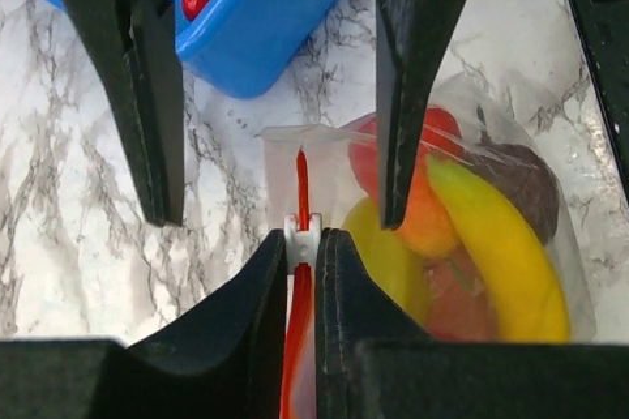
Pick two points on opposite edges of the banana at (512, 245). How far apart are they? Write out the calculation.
Actual size ~ 3.1 cm
Edges: (475, 262), (535, 235)
Size in pixels = sqrt((535 - 475)**2 + (262 - 235)**2) = 66 px
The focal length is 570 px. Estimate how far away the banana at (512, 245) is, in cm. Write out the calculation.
Depth = focal length * actual size / size in pixels = 570 * 3.1 / 66 = 26.8 cm
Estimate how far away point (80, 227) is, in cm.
47.7
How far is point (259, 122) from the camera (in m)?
0.456
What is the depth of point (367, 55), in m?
0.446
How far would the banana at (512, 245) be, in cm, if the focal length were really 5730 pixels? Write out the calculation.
Depth = focal length * actual size / size in pixels = 5730 * 3.1 / 66 = 269.1 cm
